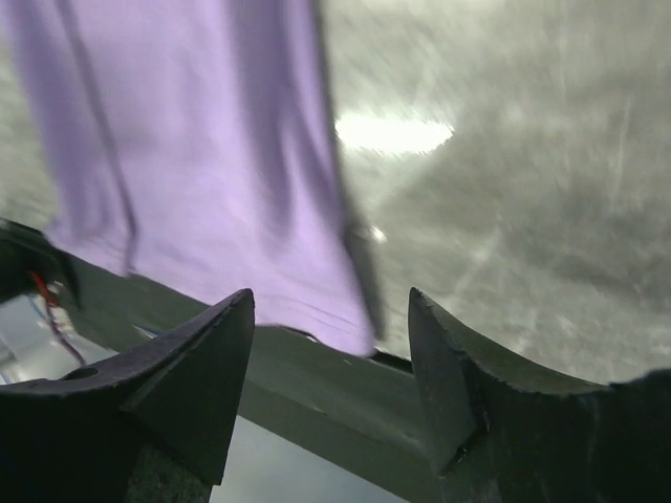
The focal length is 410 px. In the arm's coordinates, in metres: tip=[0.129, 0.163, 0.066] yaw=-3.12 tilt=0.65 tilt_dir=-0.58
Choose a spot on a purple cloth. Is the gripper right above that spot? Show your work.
Purple cloth: at (180, 110)
Spot straight below the gripper: (399, 236)
Gap right in the picture ≈ -0.135 m
Gap up in the picture ≈ 0.043 m
Picture right, in the arm's axes = (cos(yaw), sin(yaw)) = (cos(-3.12), sin(-3.12)) = (-1.000, -0.022)
Picture up, in the arm's axes = (-sin(yaw), cos(yaw)) = (0.022, -1.000)
Move = gap right * picture right + gap up * picture up = -0.135 * (-1.000, -0.022) + 0.043 * (0.022, -1.000) = (0.136, -0.040) m
Target = tip + move = (0.129, 0.163) + (0.136, -0.040) = (0.265, 0.123) m
Distance to move = sqrt(0.136^2 + (-0.040)^2) = 0.142 m
Lined up (within 0.02 m)? 0.142 >= 0.02, so no
